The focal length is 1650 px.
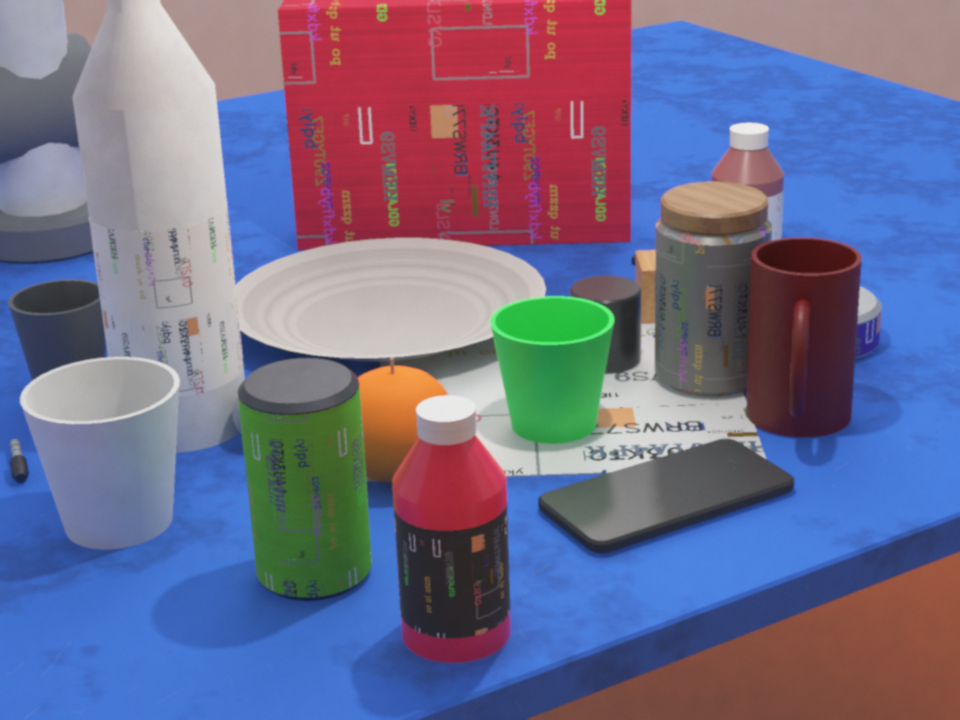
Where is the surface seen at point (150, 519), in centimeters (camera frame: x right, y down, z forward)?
(-19.5, 9.5, 98.0)

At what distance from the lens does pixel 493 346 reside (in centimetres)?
122.9

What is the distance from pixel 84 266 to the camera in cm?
141.7

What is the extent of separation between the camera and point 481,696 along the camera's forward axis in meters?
0.836

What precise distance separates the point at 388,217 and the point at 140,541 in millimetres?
510

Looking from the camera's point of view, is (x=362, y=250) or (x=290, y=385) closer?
(x=290, y=385)

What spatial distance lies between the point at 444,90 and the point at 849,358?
0.464 metres

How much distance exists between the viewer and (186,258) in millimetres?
1041

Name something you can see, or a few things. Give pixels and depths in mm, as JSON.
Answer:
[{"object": "cup", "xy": [59, 329], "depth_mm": 1123}, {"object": "plate", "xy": [382, 298], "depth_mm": 1313}]

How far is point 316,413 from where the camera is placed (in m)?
0.870

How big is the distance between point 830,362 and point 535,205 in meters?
0.419

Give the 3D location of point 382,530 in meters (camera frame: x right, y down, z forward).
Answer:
(-0.058, 0.102, 0.988)

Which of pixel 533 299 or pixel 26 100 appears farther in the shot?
pixel 26 100

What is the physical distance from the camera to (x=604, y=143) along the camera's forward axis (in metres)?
1.390

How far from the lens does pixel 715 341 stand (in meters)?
1.113

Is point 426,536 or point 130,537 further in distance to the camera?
point 130,537

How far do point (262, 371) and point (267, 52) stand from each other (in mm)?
2566

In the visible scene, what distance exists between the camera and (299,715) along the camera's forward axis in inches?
32.40
